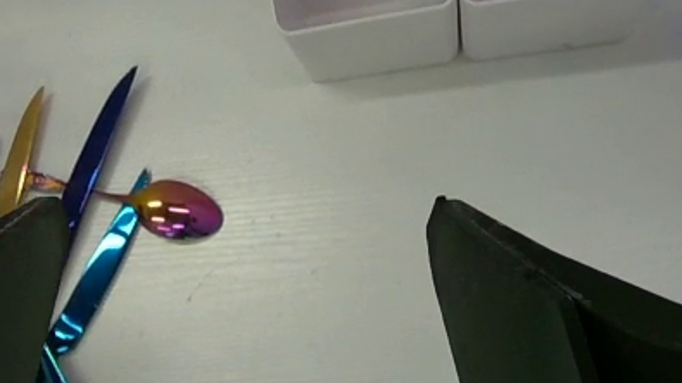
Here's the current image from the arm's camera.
Relative to the camera, the purple spoon at (175, 211) sits at a depth of 0.406 m.
The gap from the gripper tips to the blue knife at (99, 154) is around 0.303 m.
